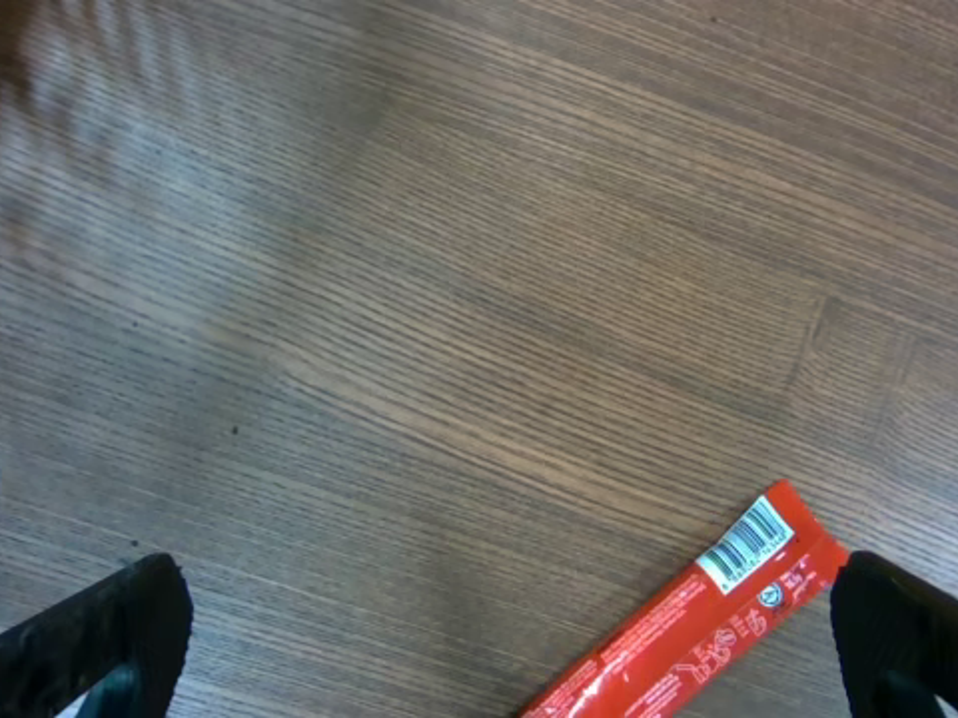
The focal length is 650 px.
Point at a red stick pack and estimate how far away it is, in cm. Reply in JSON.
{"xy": [777, 559], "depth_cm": 21.1}
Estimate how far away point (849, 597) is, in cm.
9.2
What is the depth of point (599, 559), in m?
0.213
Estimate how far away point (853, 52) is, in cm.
23.3
